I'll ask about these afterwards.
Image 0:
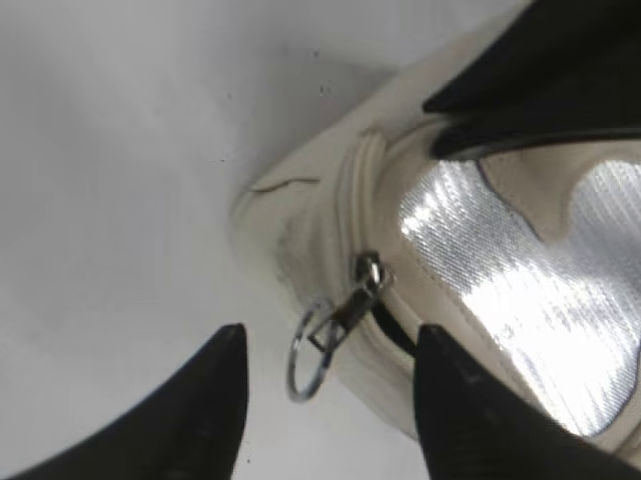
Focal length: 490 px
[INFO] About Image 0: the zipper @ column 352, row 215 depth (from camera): 12.7 centimeters
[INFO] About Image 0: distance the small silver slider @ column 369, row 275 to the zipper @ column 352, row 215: 1.6 centimeters
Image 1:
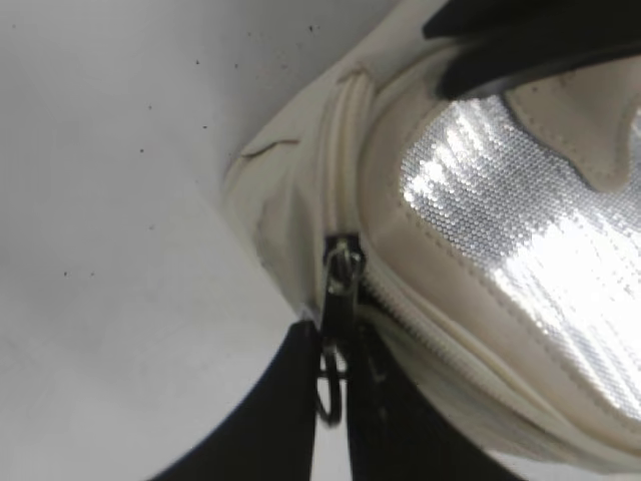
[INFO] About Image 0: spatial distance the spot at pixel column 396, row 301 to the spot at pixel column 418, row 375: 2.3 centimeters
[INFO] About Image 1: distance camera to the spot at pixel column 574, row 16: 8.8 centimeters
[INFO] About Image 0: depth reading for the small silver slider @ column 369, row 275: 12.6 centimeters
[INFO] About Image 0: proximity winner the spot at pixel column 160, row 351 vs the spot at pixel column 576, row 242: the spot at pixel column 576, row 242
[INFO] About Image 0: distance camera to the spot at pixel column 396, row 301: 13.3 centimeters
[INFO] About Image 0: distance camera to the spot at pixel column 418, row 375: 11.5 centimeters
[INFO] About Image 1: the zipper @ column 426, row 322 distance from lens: 10.2 centimeters
